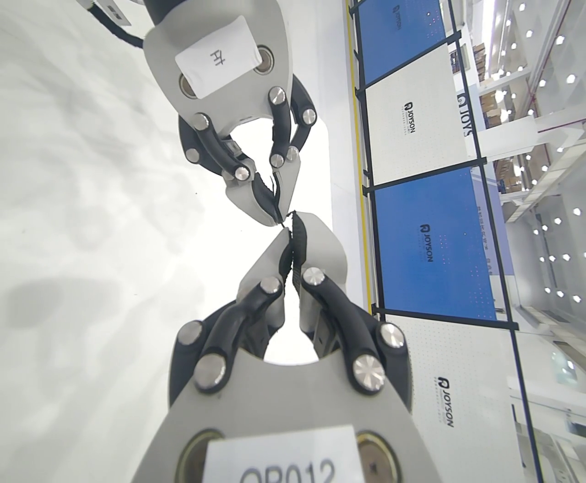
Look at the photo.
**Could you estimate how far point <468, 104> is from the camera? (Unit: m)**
2.0

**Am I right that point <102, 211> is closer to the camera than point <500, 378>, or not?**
Yes.

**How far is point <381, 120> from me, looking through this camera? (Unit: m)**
2.6

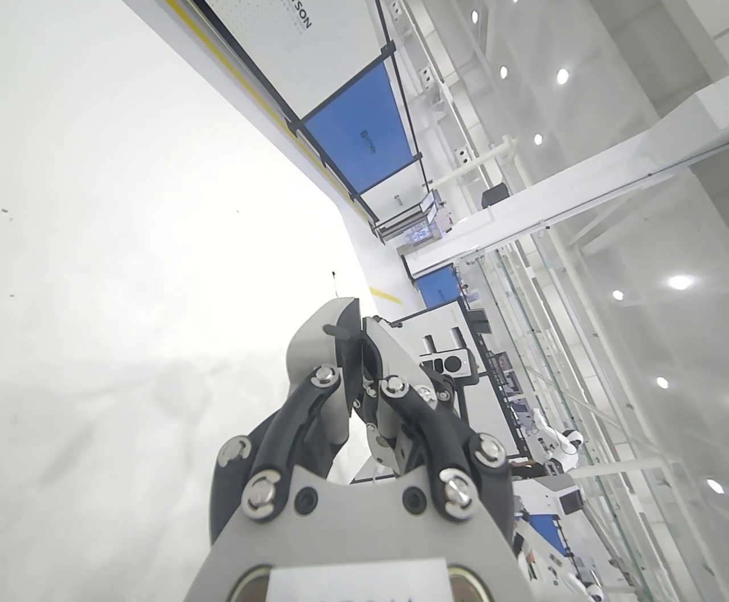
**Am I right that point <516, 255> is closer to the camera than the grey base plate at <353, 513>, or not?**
No.

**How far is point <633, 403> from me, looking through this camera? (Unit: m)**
3.5

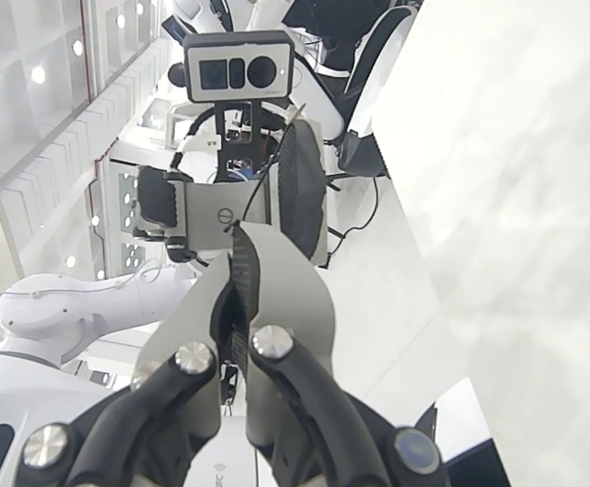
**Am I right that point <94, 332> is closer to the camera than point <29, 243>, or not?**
Yes.

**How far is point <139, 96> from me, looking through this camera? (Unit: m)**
5.6

